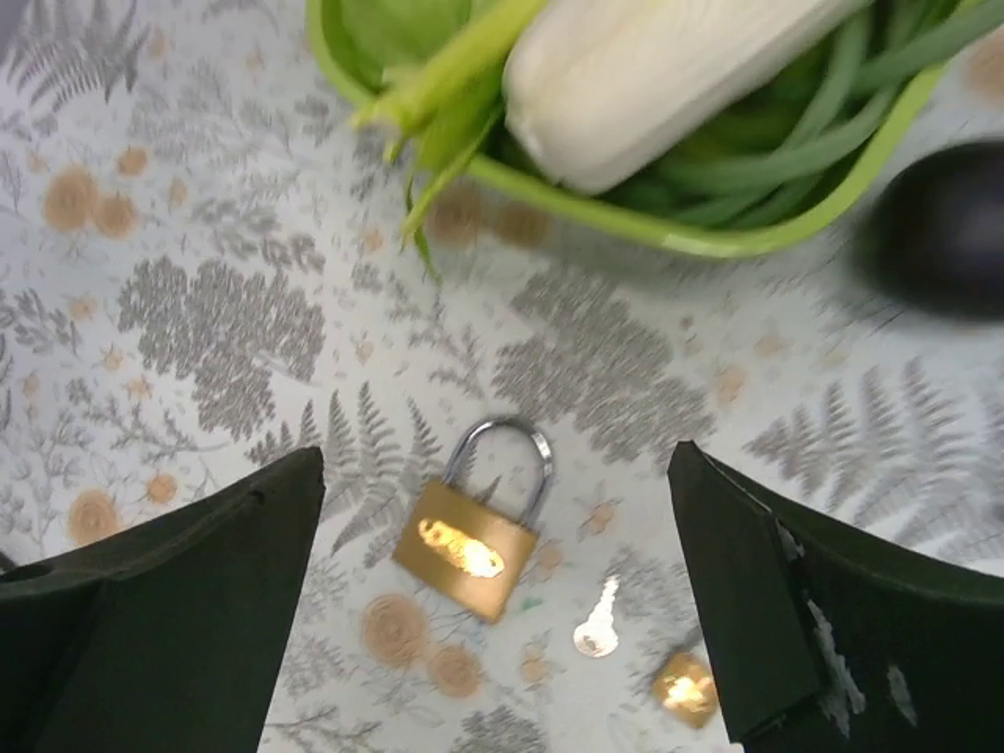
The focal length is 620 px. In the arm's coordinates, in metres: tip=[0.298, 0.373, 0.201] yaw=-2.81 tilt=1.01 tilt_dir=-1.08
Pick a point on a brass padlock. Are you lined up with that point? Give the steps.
Brass padlock: at (458, 545)
Spot straight below the gripper: (584, 458)
Gap right in the picture ≈ -0.064 m
Gap up in the picture ≈ -0.045 m
Picture right, in the arm's axes = (cos(yaw), sin(yaw)) = (cos(-2.81), sin(-2.81)) = (-0.946, -0.326)
Picture up, in the arm's axes = (-sin(yaw), cos(yaw)) = (0.326, -0.946)
Move = gap right * picture right + gap up * picture up = -0.064 * (-0.946, -0.326) + (-0.045) * (0.326, -0.946) = (0.046, 0.063) m
Target = tip + move = (0.298, 0.373) + (0.046, 0.063) = (0.344, 0.436) m
Distance to move = sqrt(0.046^2 + 0.063^2) = 0.078 m
Lined up (within 0.02 m)? 0.078 >= 0.02, so no
